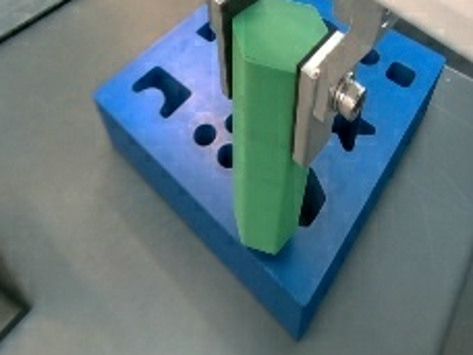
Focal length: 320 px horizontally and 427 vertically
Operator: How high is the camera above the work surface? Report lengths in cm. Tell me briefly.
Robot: The camera is at 23.5 cm.
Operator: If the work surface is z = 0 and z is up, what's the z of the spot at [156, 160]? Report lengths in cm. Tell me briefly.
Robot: It's 4.9 cm up.
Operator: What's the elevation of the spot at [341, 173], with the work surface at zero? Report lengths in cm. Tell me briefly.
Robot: It's 4.9 cm up.
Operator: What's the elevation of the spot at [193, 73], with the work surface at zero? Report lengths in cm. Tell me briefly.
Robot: Its height is 4.9 cm.
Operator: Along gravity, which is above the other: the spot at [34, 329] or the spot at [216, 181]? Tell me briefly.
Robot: It's the spot at [216, 181].
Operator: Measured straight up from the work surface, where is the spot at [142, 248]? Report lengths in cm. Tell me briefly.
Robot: Its height is 0.0 cm.
